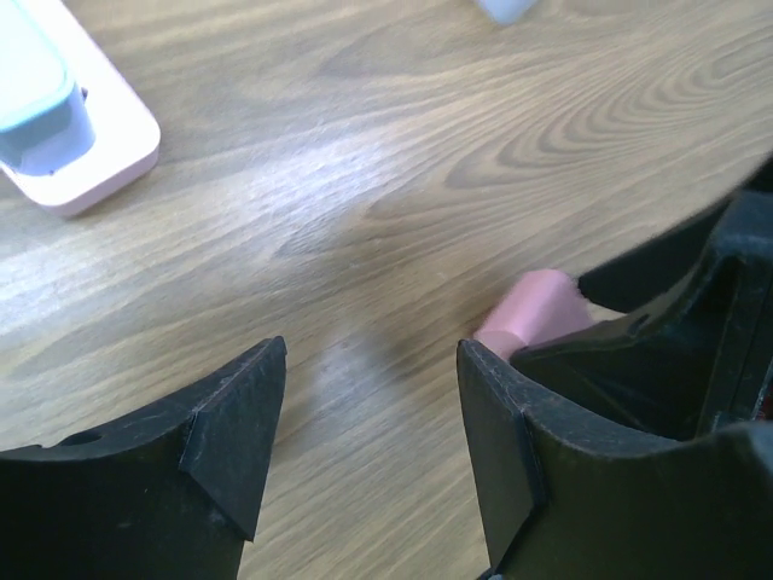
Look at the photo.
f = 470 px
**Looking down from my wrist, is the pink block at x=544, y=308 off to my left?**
No.

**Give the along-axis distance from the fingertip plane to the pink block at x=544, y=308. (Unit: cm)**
About 4.6 centimeters.

